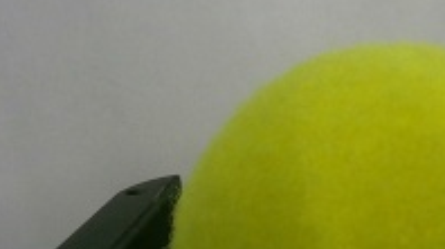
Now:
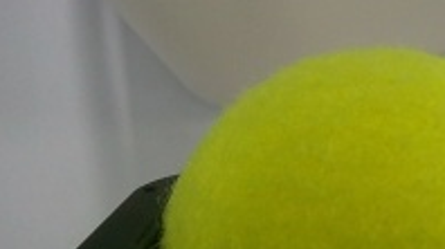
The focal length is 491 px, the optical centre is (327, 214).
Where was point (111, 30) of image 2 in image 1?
out of view
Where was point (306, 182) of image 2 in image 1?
moved
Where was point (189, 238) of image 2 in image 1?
moved
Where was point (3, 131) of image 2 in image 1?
out of view
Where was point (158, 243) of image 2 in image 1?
on the gripper
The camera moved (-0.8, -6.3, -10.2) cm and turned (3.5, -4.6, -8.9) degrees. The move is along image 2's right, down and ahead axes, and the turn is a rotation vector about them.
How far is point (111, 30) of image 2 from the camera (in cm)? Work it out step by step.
Same point in image 1: out of view, so can't triangulate
Estimated depth ≈ 26.2 cm
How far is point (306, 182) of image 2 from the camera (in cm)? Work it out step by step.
Same point in image 1: it moved, so can't triangulate
Estimated depth ≈ 6.2 cm
